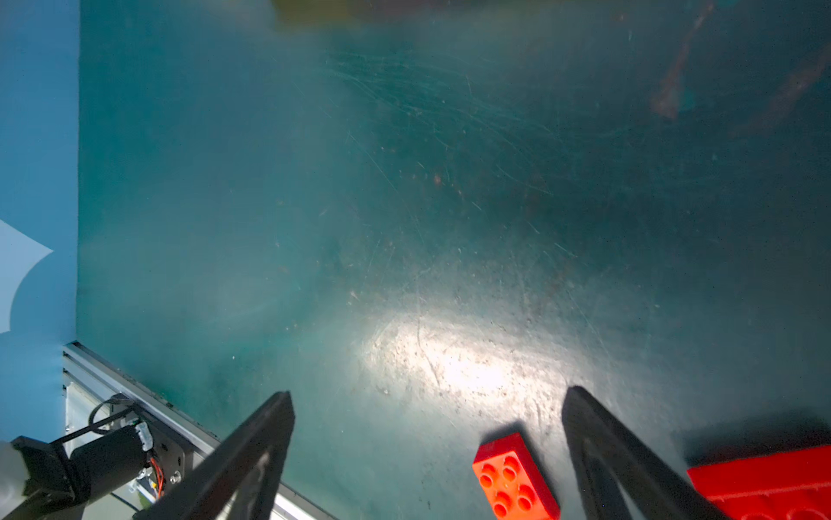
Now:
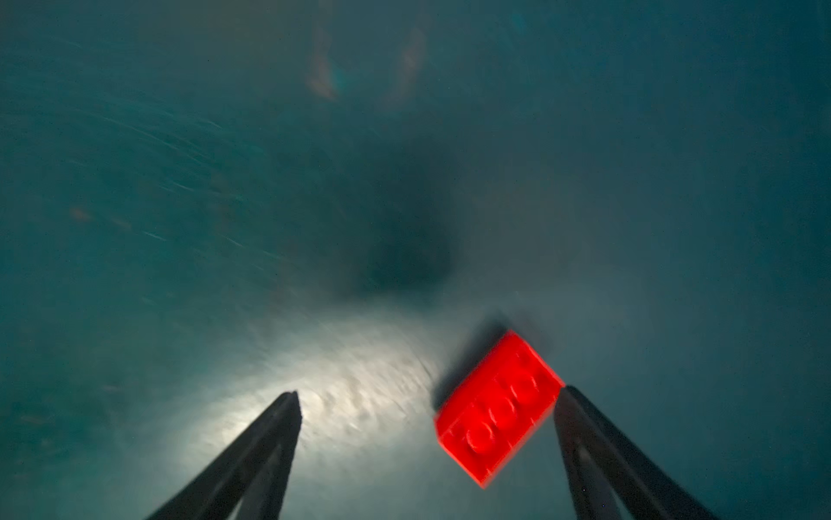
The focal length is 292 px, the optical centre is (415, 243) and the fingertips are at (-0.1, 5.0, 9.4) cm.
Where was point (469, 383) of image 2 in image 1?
[753, 464]
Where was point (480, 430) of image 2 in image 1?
out of view
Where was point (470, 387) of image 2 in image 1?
[753, 470]
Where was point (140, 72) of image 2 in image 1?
[505, 83]
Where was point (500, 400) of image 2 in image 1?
[807, 512]
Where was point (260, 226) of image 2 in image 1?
[560, 222]
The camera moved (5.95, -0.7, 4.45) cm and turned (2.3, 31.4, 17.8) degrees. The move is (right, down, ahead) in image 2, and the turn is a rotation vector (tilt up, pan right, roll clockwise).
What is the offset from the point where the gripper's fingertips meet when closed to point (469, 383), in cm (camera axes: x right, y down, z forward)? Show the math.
Same point in image 1: (753, 464)
Lens distortion: small
Corrected for the turn = (753, 464) rotated by (-2.3, -31.4, -17.8) degrees = (544, 344)
Parallax in x = 544 - 469 = 75 px
Pixels from centre = 544 - 415 = 129 px
Depth = (focal length · move right - pixels from centre · move ahead) / parallax = (292 · 5.95 - 129 · 4.45) / 75 = (1737.4 - 574.05) / 75 = 1163.35 / 75 = 15.5 cm
Right of the camera ≈ 2.9 cm
Down from the camera ≈ 7.0 cm
From the fingertips = (right, down, depth) - fingertips = (2.9, 7.0, 15.5) - (-0.1, 5.0, 9.4) = (3.0, 2.0, 6.1) cm
Would closing now pinch that exact spot? no
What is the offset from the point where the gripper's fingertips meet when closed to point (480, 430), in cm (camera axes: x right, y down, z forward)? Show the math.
Same point in image 1: out of view, so can't triangulate
Estimated depth ≈ 14.9 cm
Right of the camera ≈ 3.3 cm
Down from the camera ≈ 9.0 cm
From the fingertips = (right, down, depth) - fingertips = (3.3, 9.0, 14.9) - (-0.1, 5.0, 9.4) = (3.4, 4.0, 5.5) cm
Would closing now pinch that exact spot? no
